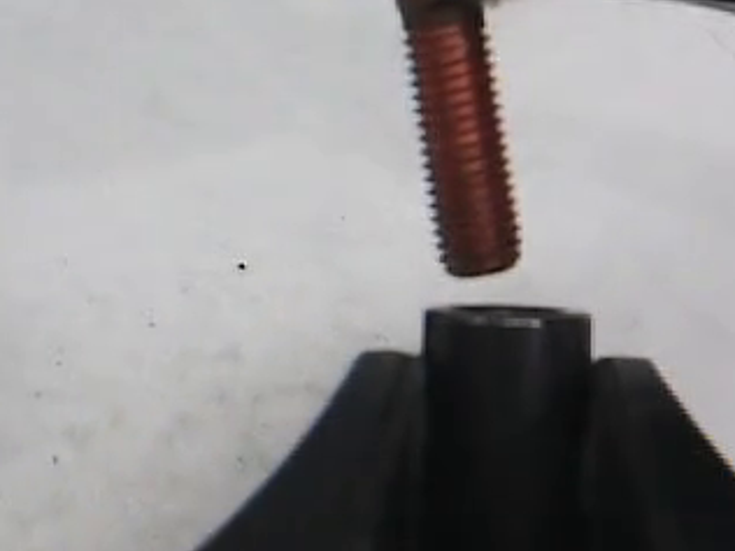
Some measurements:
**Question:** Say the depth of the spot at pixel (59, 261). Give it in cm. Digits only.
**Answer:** 47.0

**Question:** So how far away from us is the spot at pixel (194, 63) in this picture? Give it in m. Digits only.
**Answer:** 0.576

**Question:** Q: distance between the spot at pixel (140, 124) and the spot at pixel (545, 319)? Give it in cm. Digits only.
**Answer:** 44.4

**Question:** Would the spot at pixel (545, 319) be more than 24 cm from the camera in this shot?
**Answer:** no

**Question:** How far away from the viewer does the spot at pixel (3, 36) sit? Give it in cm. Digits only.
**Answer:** 54.0

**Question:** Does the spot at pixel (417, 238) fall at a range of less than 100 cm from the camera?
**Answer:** yes

